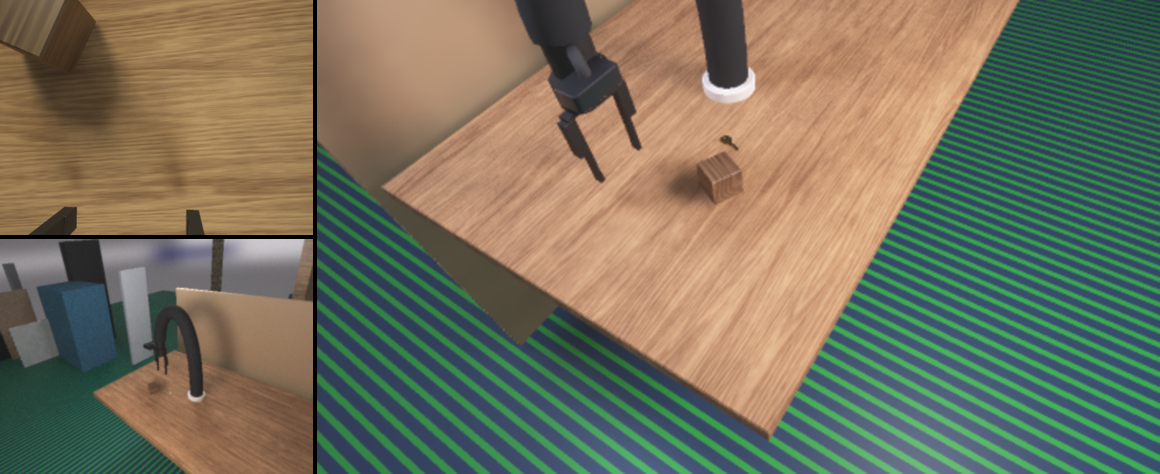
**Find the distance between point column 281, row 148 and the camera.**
~19.1 centimetres

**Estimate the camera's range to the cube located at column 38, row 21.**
~16.9 centimetres

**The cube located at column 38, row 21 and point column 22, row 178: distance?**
~12.0 centimetres

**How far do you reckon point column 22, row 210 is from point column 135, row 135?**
~10.4 centimetres

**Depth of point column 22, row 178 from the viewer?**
~21.3 centimetres

